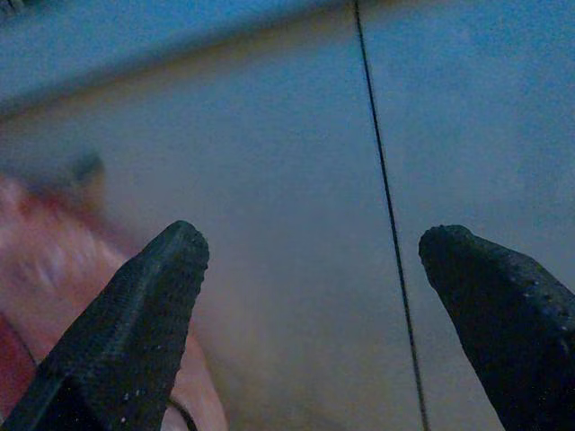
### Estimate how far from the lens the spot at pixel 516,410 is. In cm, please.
about 6.6 centimetres

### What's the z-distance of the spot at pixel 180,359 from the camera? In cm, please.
about 8.7 centimetres

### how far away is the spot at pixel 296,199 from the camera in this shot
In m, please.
about 0.275 metres

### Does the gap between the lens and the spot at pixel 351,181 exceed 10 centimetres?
yes

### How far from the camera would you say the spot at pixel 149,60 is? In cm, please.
about 21.6 centimetres

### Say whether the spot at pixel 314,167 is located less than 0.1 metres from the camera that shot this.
no

